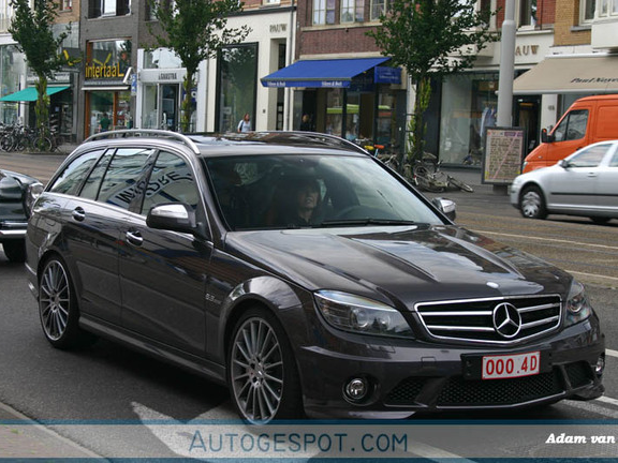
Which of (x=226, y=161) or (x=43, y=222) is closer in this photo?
(x=226, y=161)

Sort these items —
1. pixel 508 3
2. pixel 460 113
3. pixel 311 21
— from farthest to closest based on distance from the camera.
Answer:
pixel 311 21, pixel 460 113, pixel 508 3

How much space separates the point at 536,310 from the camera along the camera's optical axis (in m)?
4.97

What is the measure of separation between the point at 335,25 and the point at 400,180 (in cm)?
3385

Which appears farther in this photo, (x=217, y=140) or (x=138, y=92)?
(x=138, y=92)

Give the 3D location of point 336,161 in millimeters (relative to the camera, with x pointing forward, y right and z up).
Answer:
(6424, 169, 433)

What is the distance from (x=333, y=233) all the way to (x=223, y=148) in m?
1.00

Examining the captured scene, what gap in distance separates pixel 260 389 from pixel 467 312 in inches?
43.1

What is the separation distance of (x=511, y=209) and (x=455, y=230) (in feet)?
55.5

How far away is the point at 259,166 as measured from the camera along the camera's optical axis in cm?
610

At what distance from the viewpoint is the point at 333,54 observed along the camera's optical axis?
39555 mm

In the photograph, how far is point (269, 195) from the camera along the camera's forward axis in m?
5.95

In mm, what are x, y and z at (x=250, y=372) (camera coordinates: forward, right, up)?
(5160, -289, -698)

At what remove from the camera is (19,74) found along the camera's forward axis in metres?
61.1

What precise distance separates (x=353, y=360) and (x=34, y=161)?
1370 inches

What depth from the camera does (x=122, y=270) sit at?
6352 mm

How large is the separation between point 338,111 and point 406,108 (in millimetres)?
4126

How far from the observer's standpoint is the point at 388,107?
37.5 meters

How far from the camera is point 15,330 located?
801cm

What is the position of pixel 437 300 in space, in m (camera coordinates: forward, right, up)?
(4.74, 0.58, -0.32)

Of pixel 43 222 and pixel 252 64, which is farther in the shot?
pixel 252 64

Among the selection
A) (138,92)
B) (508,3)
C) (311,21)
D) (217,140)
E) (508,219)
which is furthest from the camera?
(138,92)

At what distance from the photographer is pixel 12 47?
6197cm
